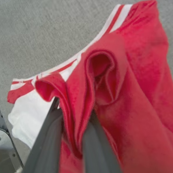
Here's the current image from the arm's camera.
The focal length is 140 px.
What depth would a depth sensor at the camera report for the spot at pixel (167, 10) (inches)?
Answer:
5.6
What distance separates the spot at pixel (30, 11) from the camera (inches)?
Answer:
6.6
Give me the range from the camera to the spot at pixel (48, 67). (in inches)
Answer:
6.2
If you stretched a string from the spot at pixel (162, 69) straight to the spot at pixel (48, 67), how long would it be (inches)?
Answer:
4.5
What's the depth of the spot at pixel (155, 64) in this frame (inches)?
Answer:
5.3
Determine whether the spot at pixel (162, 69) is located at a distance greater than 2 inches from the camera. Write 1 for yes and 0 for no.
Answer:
1
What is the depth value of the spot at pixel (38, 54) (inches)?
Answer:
6.4
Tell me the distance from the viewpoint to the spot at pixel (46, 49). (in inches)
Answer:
6.3
